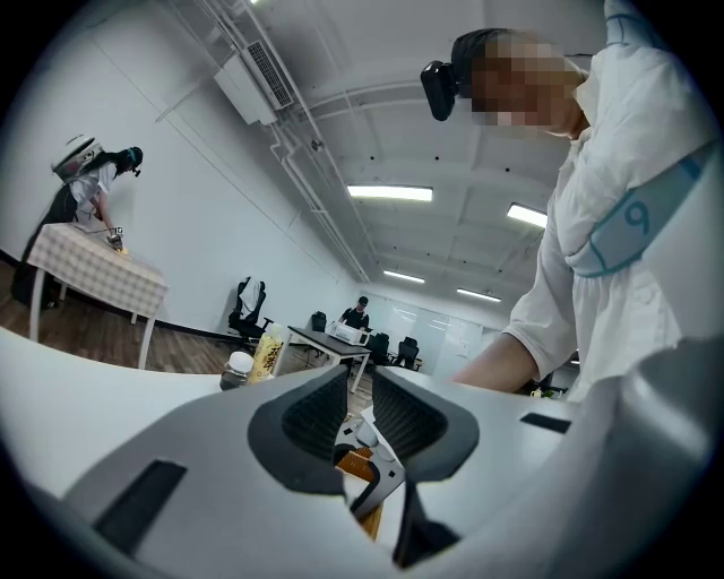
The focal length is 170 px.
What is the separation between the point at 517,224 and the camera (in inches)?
99.73

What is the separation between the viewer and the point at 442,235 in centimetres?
390.1

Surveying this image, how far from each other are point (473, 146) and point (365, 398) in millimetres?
3984

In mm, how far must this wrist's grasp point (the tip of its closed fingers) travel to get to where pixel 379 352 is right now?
4784

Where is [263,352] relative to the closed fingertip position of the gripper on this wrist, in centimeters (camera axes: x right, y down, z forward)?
(-28.8, 13.7, 31.6)

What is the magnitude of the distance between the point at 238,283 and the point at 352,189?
89.56 inches

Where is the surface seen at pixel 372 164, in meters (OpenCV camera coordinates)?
(0.188, -2.131, 2.644)

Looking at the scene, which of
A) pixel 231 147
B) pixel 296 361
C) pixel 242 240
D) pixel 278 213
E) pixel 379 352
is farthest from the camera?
pixel 379 352

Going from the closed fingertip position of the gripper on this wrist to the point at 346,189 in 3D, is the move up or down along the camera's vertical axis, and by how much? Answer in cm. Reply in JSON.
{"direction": "up", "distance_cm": 152.5}

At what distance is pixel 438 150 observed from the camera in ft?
6.543

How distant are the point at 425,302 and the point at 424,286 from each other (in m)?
0.545

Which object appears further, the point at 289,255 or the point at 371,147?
the point at 289,255

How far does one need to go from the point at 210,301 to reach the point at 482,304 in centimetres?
671.4

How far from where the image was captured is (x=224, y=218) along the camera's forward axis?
1.893 metres

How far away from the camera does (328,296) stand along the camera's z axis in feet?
16.197

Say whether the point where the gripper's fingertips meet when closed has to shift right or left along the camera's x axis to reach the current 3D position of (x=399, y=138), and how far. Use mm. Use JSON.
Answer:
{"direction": "right", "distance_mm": 546}

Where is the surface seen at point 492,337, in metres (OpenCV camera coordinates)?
(4.059, 1.636, 4.434)

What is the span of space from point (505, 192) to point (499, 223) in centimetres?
81.5

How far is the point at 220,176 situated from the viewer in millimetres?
1616

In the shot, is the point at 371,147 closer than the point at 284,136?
No

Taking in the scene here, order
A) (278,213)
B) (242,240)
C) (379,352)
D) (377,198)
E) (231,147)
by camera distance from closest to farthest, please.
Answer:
(231,147)
(242,240)
(278,213)
(377,198)
(379,352)

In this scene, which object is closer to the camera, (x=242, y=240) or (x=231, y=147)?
(x=231, y=147)

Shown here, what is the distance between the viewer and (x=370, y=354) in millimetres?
4455

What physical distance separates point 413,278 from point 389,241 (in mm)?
1364

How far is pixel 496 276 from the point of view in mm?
4272

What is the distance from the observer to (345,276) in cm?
555.5

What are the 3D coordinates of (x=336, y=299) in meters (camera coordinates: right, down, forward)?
(-0.815, 0.447, 5.391)
